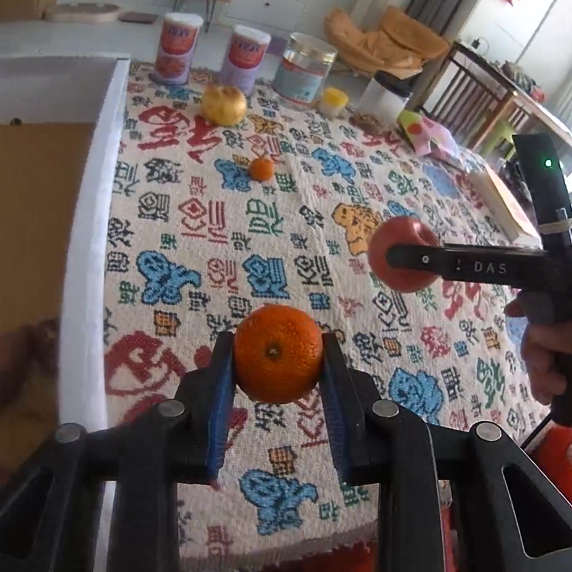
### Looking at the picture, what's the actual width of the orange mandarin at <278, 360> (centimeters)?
In reality, the orange mandarin at <278, 360> is 3 centimetres wide.

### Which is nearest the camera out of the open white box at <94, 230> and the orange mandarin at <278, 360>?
Between the open white box at <94, 230> and the orange mandarin at <278, 360>, the one that comes first in depth is the orange mandarin.

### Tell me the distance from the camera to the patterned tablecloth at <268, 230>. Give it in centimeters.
Seen from the camera, the patterned tablecloth at <268, 230> lies at a depth of 38 centimetres.

